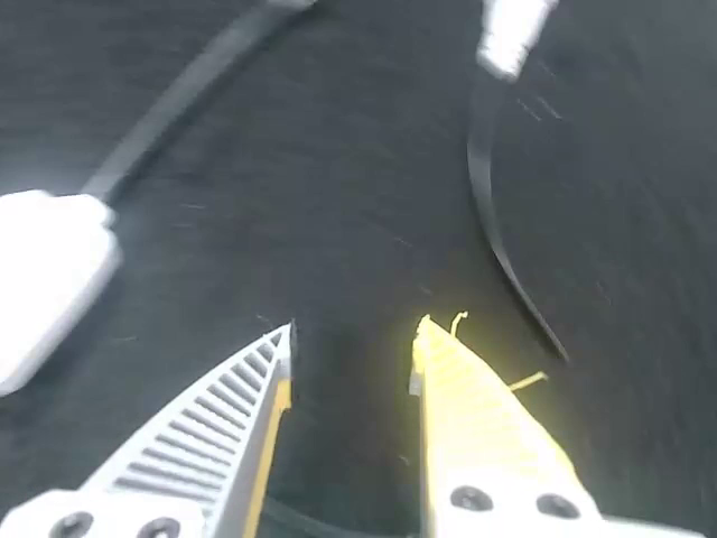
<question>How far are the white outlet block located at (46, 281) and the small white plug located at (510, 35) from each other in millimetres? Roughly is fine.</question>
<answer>approximately 222 mm</answer>
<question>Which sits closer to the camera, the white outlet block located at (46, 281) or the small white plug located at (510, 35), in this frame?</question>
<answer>the white outlet block</answer>
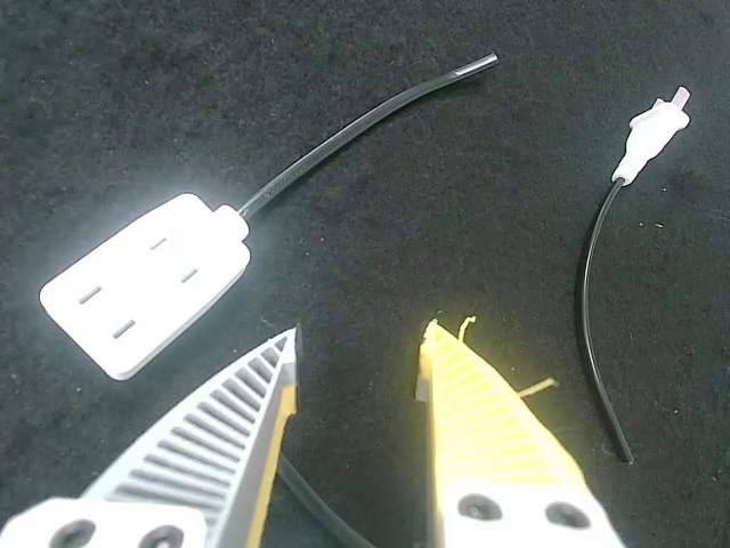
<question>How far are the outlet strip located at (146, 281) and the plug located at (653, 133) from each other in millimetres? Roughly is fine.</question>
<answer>approximately 227 mm</answer>
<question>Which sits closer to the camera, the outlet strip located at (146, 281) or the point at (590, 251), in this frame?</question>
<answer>the outlet strip located at (146, 281)</answer>
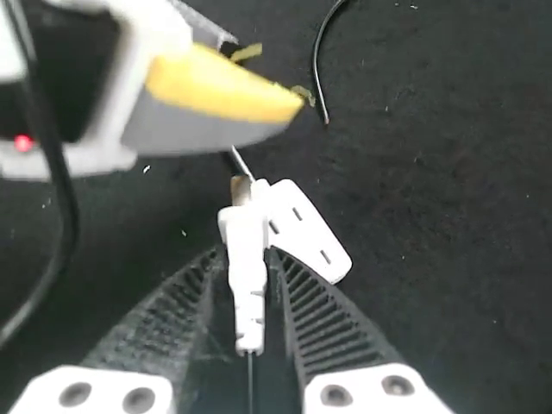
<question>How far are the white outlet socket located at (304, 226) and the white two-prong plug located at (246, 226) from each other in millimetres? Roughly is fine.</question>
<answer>approximately 43 mm</answer>
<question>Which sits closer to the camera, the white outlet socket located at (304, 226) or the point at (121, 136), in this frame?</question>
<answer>the point at (121, 136)</answer>
